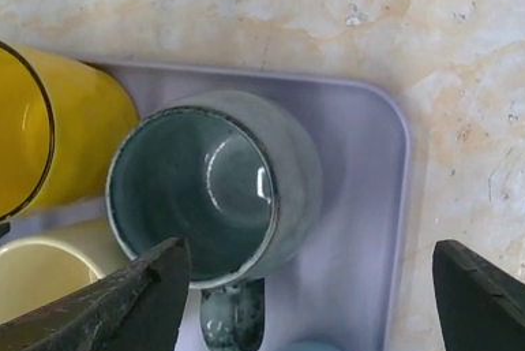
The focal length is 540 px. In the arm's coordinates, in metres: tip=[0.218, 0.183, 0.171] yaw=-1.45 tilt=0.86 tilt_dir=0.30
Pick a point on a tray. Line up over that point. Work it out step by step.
Tray: at (334, 294)
Where the gripper would land: (369, 207)
Offset right in the picture ≈ -0.020 m
Offset up in the picture ≈ -0.051 m
Picture right, in the arm's axes = (cos(yaw), sin(yaw)) = (cos(-1.45), sin(-1.45)) = (0.121, -0.993)
Picture up, in the arm's axes = (-sin(yaw), cos(yaw)) = (0.993, 0.121)
Move = offset right × picture right + offset up × picture up = -0.020 × (0.121, -0.993) + (-0.051) × (0.993, 0.121) = (-0.053, 0.014) m
Goal = tip + move = (0.218, 0.183) + (-0.053, 0.014) = (0.165, 0.197) m
Length of the move = √((-0.053)² + 0.014²) = 0.055 m
Lined up to begin with (within 0.02 m)? 0.055 ≥ 0.02, so no
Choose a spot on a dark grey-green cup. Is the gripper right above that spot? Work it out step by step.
Dark grey-green cup: at (220, 171)
Where the gripper would land: (369, 207)
Offset right in the picture ≈ -0.086 m
Offset up in the picture ≈ 0.020 m
Picture right, in the arm's axes = (cos(yaw), sin(yaw)) = (cos(-1.45), sin(-1.45)) = (0.121, -0.993)
Picture up, in the arm's axes = (-sin(yaw), cos(yaw)) = (0.993, 0.121)
Move = offset right × picture right + offset up × picture up = -0.086 × (0.121, -0.993) + 0.020 × (0.993, 0.121) = (0.009, 0.088) m
Goal = tip + move = (0.218, 0.183) + (0.009, 0.088) = (0.227, 0.271) m
Length of the move = √(0.009² + 0.088²) = 0.088 m
Lined up (within 0.02 m)? 0.088 ≥ 0.02, so no
